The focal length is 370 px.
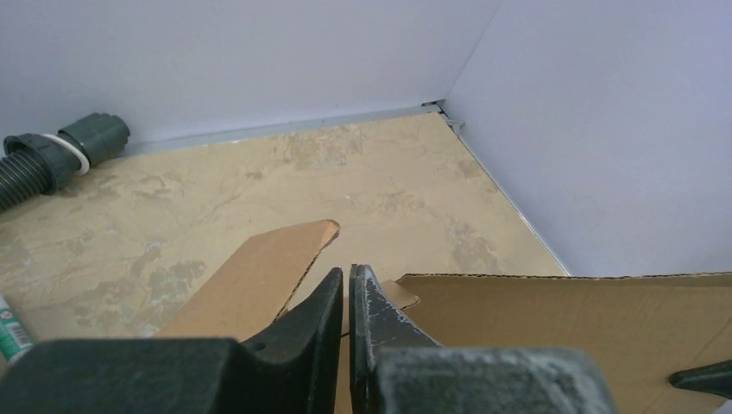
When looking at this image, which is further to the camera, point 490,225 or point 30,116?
point 490,225

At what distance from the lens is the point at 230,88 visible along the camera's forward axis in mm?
528

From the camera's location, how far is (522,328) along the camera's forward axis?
0.22 metres

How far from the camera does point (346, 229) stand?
0.52 meters

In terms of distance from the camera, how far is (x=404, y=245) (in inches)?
21.22

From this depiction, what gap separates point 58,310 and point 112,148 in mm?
197

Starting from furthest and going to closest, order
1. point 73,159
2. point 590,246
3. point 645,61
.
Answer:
point 590,246, point 645,61, point 73,159

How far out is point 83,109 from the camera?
447 mm

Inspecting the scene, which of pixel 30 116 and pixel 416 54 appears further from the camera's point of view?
pixel 416 54

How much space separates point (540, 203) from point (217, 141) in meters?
0.56

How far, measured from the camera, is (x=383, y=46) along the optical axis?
0.60 metres

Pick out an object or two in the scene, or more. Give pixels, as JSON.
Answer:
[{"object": "marker", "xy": [7, 333]}]

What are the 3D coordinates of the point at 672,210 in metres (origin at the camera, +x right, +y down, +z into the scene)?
(0.417, 0.002, 0.510)

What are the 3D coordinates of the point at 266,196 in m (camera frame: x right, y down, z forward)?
(-0.144, -0.017, 0.515)

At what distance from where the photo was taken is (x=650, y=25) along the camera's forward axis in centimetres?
48.4

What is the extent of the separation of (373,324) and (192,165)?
494mm

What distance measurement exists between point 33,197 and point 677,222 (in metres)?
0.81

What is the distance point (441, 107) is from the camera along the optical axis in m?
0.81
